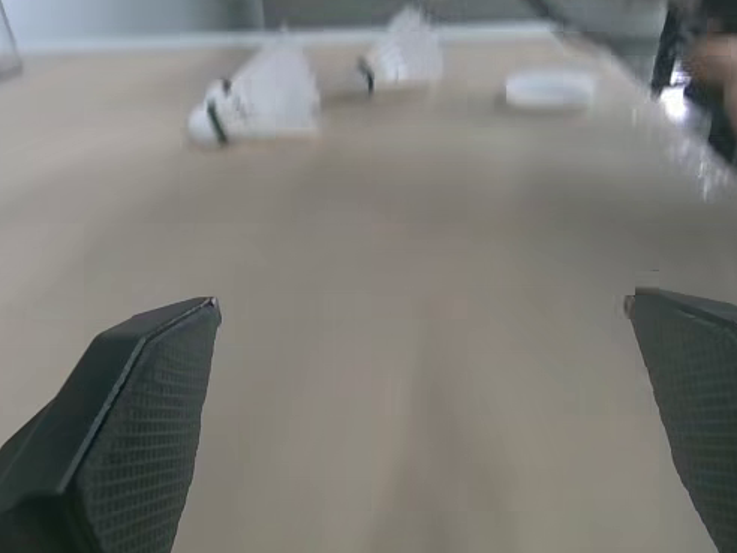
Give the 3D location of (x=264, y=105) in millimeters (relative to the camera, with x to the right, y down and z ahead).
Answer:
(-74, -122, 425)

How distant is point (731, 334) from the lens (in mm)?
71

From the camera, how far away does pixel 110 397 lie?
64 mm

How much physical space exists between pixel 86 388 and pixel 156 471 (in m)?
0.014

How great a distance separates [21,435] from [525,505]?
0.130 metres

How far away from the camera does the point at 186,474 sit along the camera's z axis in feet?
0.264

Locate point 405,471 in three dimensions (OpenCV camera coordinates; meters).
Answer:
(0.011, 0.056, 0.168)

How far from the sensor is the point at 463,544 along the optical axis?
0.146 meters

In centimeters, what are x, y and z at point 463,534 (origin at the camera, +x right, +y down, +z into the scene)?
(2.4, 6.6, 14.9)

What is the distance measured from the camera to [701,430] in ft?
0.256

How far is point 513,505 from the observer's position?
0.155 m

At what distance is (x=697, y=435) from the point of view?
0.080 metres

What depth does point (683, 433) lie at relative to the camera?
8.3 cm

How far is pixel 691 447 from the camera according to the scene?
81mm
